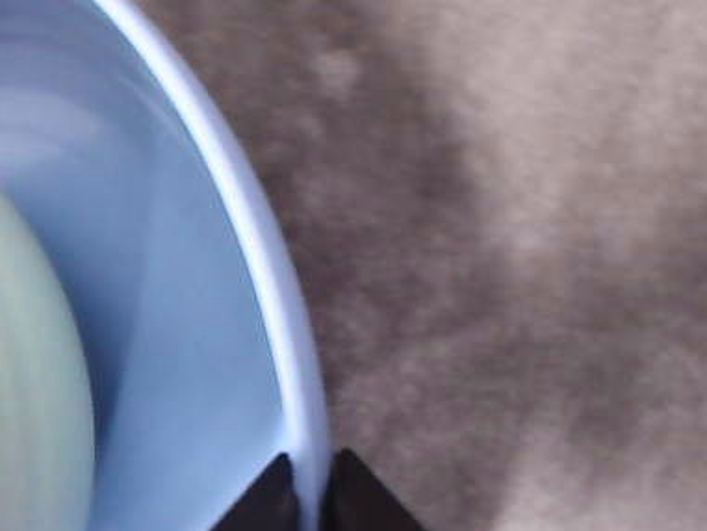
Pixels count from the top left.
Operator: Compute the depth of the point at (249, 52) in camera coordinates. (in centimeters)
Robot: 15.0 centimeters
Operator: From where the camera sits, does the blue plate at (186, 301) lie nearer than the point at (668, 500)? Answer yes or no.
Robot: no
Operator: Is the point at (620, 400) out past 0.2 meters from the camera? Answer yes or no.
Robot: no
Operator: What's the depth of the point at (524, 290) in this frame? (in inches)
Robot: 5.1 inches
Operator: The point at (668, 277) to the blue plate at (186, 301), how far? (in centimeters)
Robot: 7.9 centimeters
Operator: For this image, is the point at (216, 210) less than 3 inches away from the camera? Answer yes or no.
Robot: no
